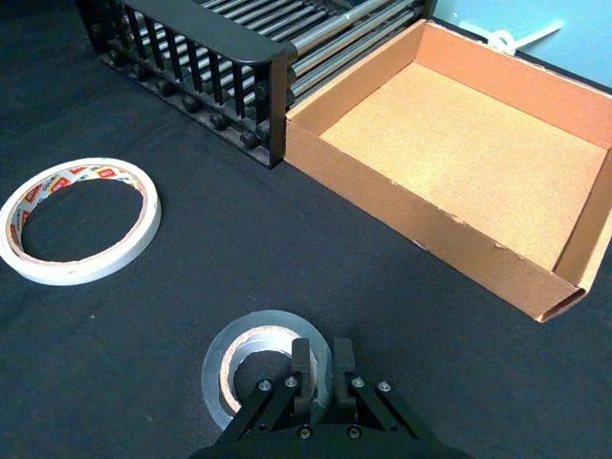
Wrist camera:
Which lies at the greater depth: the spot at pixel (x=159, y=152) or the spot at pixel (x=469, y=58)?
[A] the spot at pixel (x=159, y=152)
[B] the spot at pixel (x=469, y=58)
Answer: B
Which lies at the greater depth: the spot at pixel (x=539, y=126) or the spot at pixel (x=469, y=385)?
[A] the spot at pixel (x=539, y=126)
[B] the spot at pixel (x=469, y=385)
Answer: A
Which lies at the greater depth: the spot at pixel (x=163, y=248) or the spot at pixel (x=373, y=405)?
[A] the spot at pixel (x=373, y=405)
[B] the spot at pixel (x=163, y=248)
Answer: B
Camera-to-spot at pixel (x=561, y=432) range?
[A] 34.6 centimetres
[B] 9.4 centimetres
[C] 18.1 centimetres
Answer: C
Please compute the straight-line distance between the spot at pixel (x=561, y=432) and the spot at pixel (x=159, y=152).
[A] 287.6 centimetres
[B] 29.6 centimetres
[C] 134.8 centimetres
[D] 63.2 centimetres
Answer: B
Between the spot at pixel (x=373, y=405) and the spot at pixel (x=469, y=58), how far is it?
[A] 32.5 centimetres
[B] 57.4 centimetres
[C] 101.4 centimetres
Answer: A
